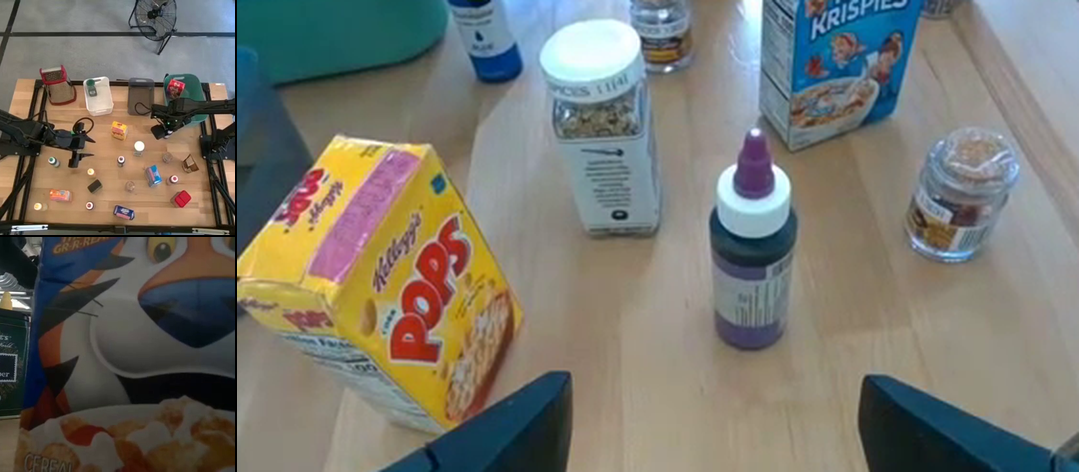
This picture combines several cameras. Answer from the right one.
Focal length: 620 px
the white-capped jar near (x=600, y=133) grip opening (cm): 4.5
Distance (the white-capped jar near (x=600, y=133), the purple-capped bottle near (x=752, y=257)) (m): 0.098
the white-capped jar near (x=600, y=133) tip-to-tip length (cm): 10.9
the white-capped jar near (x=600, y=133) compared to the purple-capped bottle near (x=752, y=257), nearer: purple-capped bottle
